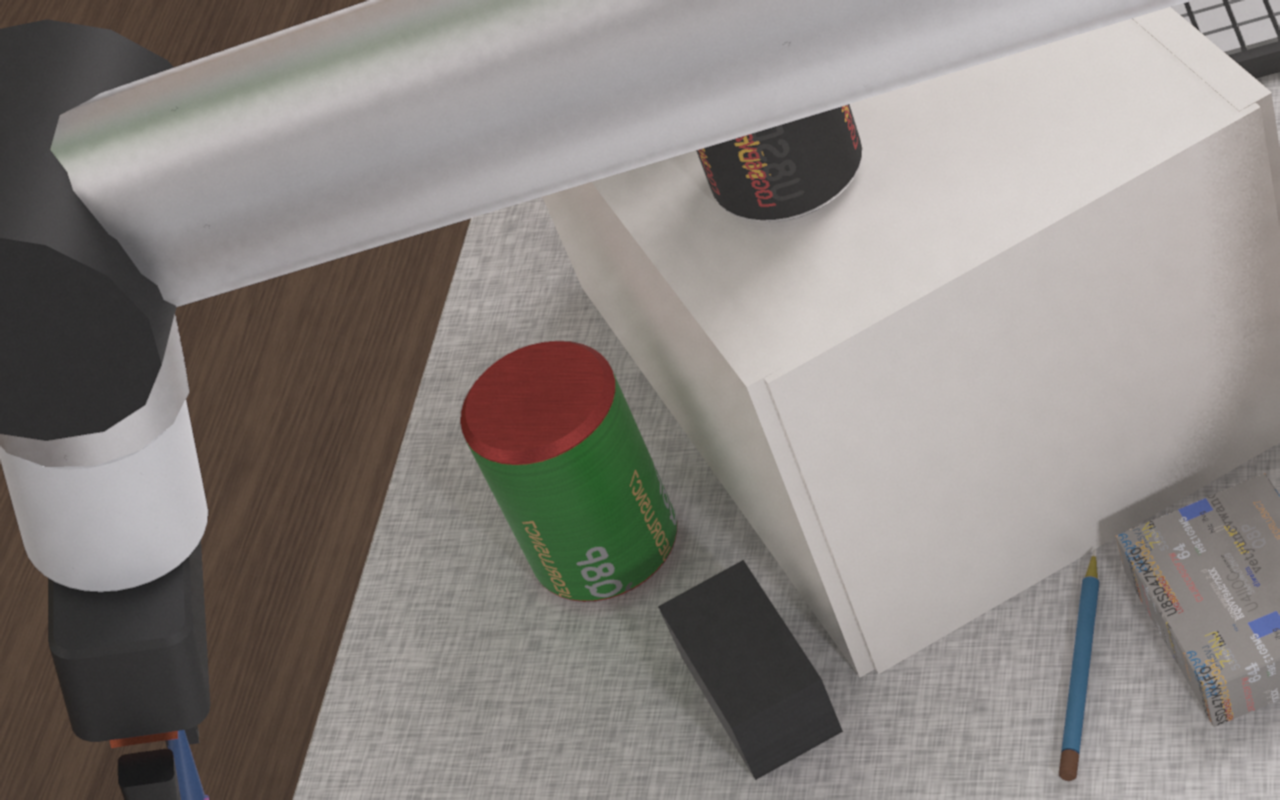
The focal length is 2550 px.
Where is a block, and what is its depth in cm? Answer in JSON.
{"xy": [751, 669], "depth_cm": 110.1}
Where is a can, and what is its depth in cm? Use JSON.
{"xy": [570, 470], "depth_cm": 113.7}
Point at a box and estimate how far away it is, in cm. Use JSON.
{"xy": [1216, 593], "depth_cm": 107.1}
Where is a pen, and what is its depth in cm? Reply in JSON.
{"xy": [1079, 673], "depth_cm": 108.9}
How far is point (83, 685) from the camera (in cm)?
84.6
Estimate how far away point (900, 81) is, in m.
0.67
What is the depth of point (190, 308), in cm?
280.8
